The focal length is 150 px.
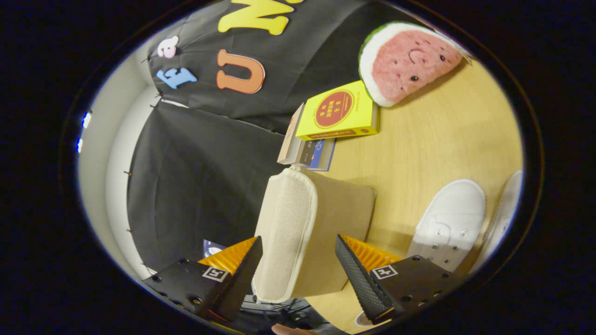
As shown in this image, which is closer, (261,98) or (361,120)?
(361,120)

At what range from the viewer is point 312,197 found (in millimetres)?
155

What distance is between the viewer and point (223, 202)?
2.783ft

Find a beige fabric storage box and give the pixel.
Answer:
(344, 219)

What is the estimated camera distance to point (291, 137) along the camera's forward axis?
493mm

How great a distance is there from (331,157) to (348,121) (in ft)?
0.517

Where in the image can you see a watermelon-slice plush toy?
[409, 58]

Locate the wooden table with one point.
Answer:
[437, 139]

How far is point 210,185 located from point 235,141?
0.375 m

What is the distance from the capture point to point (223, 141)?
88.2 cm

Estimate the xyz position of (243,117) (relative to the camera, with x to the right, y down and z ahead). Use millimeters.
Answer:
(-393, -415, 883)

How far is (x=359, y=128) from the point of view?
11.54 inches

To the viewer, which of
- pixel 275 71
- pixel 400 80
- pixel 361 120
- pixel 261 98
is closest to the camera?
pixel 400 80

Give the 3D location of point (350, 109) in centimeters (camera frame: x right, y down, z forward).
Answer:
(11.4, -16.9, 31.3)

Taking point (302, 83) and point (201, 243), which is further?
point (201, 243)

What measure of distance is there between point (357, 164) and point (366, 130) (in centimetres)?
9.4

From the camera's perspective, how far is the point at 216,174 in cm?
85.1

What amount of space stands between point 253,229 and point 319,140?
0.781 metres

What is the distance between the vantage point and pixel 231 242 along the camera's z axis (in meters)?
0.822

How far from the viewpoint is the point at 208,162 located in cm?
83.9

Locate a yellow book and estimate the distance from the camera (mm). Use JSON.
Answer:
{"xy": [342, 111], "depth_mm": 332}
